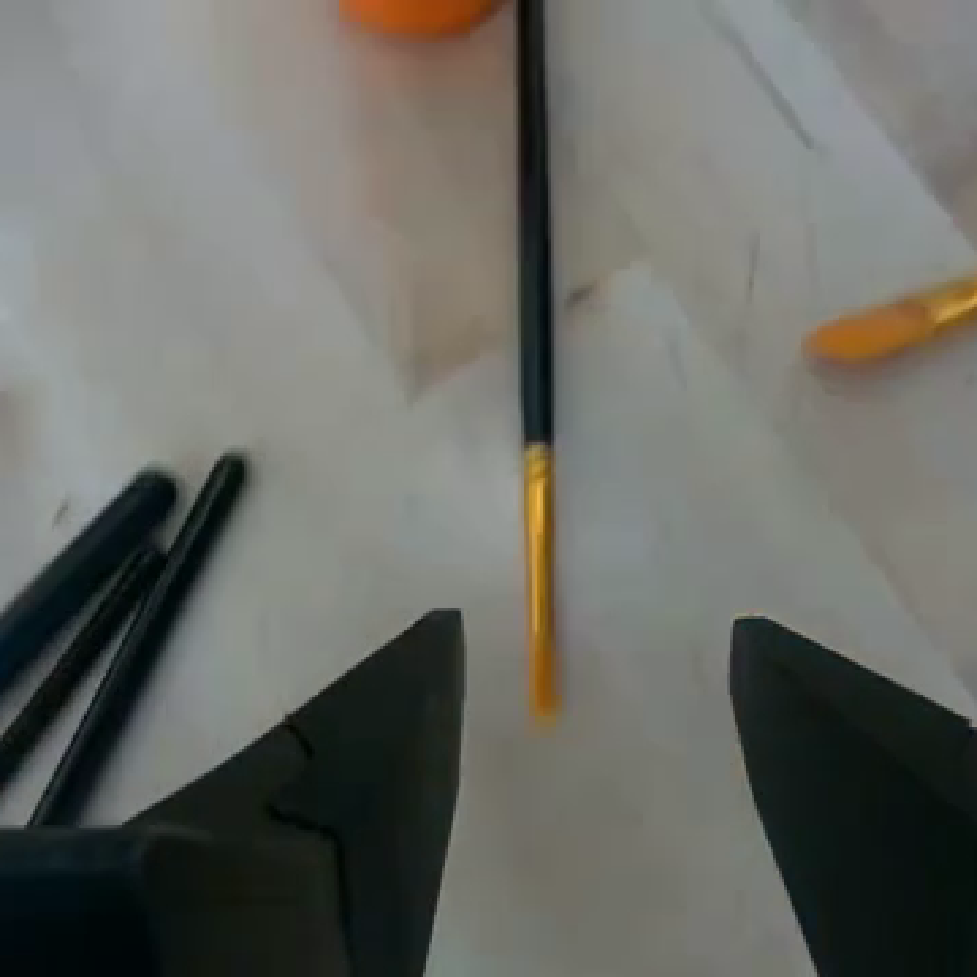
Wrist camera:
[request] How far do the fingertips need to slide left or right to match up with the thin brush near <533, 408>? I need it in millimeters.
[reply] 8 mm to the left
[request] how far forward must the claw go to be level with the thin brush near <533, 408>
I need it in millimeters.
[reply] 34 mm
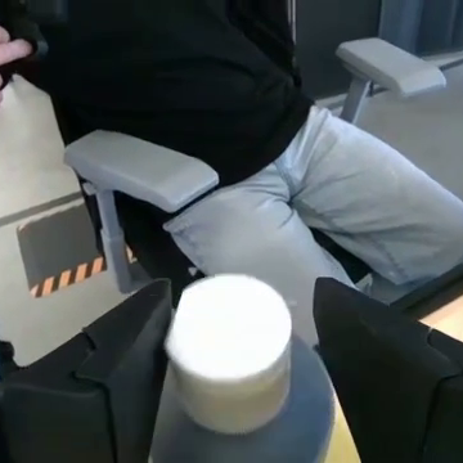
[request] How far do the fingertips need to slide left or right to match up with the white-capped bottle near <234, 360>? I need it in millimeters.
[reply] 6 mm to the left
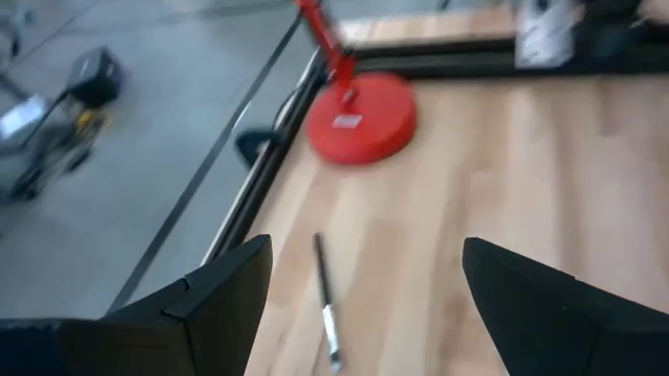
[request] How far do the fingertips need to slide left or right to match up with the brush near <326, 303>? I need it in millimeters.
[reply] 21 mm to the left
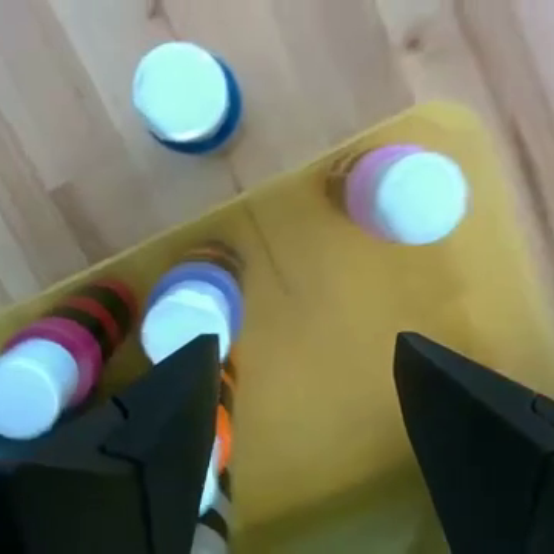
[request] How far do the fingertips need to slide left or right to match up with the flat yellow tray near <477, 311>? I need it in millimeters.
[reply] 97 mm to the right
